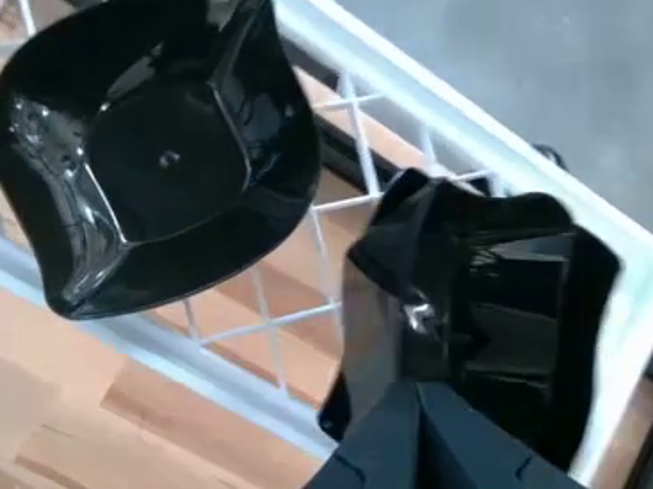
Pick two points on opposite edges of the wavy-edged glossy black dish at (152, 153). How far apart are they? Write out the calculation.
Physical size ≈ 9.0 cm
Opposite edges: (9, 200), (301, 90)
Size in pixels = √((301 - 9)² + (200 - 90)²) = 312 px
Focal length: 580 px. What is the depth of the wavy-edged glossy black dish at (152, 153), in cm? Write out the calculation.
Depth = focal length · physical size / size in pixels = 580 · 9.0 / 312 = 16.7 cm
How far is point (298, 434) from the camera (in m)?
0.192
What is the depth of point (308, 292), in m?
0.352
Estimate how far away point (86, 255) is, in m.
0.166
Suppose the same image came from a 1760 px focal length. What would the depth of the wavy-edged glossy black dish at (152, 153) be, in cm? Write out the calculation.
Depth = focal length · physical size / size in pixels = 1760 · 9.0 / 312 = 50.8 cm
